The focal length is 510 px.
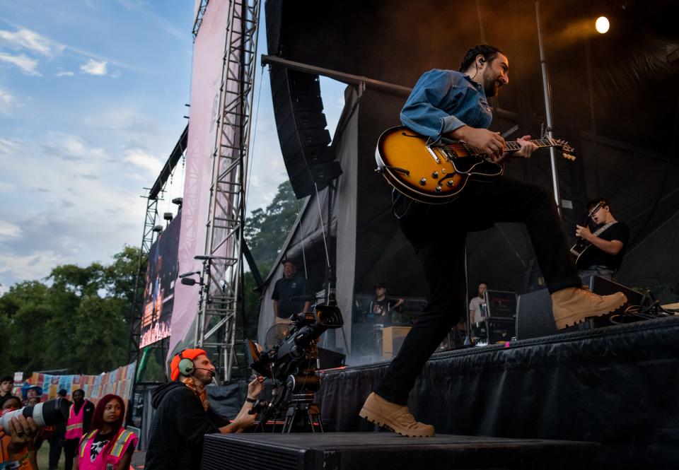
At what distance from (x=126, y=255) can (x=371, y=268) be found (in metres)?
36.6

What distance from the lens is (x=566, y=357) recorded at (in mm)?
1876

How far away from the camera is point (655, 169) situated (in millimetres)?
9766

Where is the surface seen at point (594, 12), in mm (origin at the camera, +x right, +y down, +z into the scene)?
(3984, -3482, 8008)

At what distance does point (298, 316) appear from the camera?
327 cm

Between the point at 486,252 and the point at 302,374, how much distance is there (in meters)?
7.35

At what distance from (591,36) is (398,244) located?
4547mm

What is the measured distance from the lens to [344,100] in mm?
8781

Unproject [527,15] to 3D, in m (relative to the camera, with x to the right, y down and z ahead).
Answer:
(3.00, -3.49, 8.16)

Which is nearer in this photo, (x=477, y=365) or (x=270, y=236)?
(x=477, y=365)

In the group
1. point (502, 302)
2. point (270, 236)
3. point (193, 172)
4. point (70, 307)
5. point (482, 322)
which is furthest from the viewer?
point (70, 307)

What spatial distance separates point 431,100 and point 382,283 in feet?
21.1

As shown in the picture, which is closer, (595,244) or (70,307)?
(595,244)

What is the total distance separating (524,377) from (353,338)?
5.88 metres

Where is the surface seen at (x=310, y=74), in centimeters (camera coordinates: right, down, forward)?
(-47, -262, 838)

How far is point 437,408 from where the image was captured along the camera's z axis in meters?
2.49

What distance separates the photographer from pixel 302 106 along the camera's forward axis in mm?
8602

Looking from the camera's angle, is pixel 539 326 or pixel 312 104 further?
pixel 312 104

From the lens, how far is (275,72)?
324 inches

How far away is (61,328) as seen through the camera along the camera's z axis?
35.2 metres

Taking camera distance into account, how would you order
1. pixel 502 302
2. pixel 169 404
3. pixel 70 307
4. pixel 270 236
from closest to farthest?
pixel 169 404 < pixel 502 302 < pixel 270 236 < pixel 70 307

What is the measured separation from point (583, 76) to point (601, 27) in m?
0.90

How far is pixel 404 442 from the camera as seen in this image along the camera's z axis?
4.75 ft
